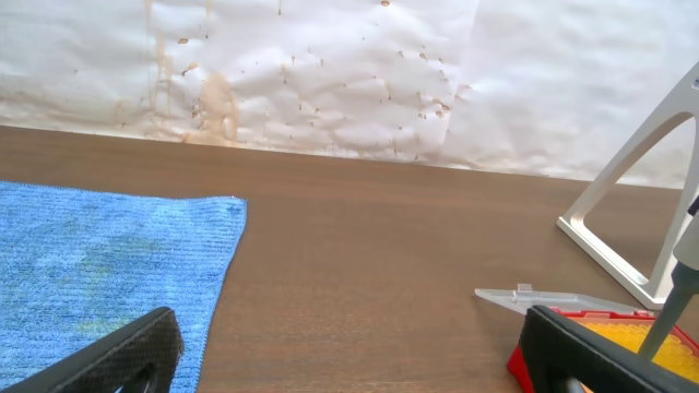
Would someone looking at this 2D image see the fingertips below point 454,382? No.
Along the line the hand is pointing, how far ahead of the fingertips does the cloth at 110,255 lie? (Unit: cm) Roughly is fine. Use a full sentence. Along where the gripper points, the separation between its tips and the cloth at 110,255 is 19cm.
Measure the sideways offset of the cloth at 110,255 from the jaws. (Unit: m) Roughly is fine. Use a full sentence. Lining my fingers up with the cloth at 110,255 takes a sideways move of 0.23m to the left.
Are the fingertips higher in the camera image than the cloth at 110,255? No.
